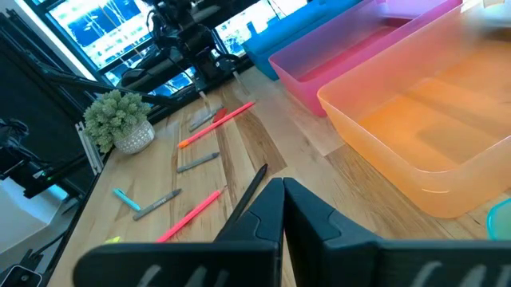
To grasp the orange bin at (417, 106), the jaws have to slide right.
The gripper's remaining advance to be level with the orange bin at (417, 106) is 218 mm.
